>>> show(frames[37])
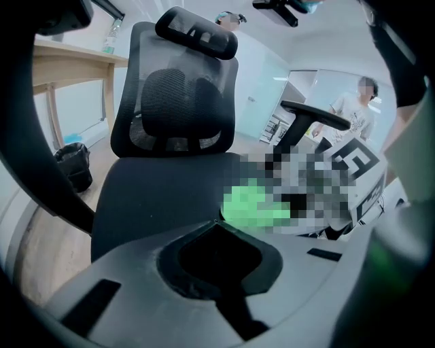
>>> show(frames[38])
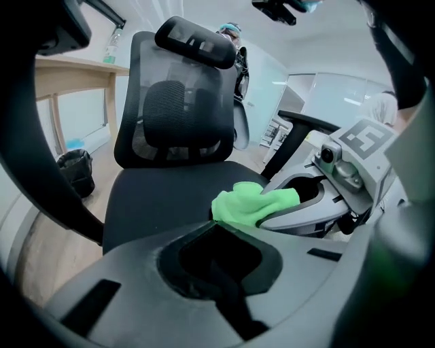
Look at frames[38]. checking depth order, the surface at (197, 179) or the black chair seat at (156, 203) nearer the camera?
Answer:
The black chair seat at (156, 203)
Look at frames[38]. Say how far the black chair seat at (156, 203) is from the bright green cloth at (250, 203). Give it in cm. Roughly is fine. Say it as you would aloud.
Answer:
Eighteen centimetres
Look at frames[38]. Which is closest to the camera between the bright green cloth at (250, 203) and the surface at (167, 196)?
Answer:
The bright green cloth at (250, 203)
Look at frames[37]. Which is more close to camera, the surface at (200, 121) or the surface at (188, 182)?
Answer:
The surface at (188, 182)
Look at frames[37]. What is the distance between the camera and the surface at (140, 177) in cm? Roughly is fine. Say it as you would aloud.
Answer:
Nineteen centimetres
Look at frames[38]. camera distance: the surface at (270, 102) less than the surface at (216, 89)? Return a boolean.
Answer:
False
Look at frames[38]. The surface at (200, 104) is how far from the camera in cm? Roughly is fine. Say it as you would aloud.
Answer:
Thirty-six centimetres
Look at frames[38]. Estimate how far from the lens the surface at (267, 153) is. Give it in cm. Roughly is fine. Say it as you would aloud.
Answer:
Two hundred eight centimetres
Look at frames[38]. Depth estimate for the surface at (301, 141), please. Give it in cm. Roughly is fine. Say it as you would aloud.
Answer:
Thirty centimetres
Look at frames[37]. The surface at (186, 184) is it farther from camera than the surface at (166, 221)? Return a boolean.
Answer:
True
